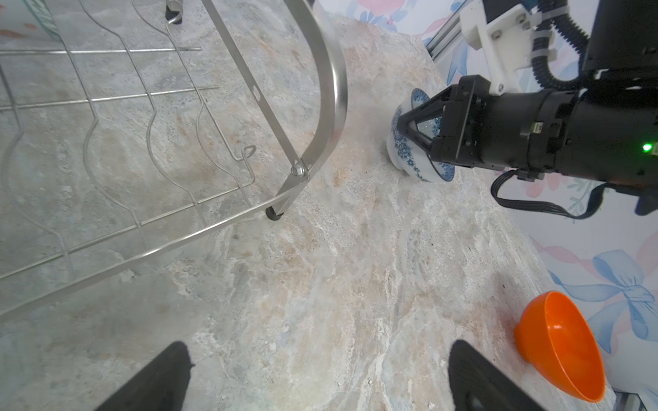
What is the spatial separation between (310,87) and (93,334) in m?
0.32

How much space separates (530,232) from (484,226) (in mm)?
205

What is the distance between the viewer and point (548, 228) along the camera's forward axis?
0.54 meters

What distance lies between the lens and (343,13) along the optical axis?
48.1 cm

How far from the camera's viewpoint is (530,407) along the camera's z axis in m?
0.07

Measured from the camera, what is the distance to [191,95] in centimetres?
26.0

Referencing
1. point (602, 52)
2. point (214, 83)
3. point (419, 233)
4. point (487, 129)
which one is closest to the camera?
point (602, 52)

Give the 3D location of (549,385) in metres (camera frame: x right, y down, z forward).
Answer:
(0.294, 0.224, 0.372)

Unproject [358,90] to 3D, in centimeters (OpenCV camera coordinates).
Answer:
(4.4, -16.4, 40.8)

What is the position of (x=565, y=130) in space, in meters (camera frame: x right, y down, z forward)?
(0.161, -0.048, 0.189)

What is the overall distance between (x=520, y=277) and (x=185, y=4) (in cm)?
58.5

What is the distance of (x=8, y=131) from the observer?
0.18 metres

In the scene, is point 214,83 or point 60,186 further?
point 214,83

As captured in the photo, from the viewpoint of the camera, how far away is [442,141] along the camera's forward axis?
9.38 inches

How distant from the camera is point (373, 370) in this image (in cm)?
25.2

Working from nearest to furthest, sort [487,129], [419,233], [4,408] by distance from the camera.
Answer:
[4,408]
[487,129]
[419,233]

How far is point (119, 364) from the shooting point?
0.17m

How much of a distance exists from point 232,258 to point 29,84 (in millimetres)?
197

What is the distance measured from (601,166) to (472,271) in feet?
0.76

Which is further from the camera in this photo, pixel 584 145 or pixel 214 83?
pixel 214 83

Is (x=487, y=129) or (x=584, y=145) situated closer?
(x=584, y=145)

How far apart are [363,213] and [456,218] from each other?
0.18 metres

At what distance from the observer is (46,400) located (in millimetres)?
145
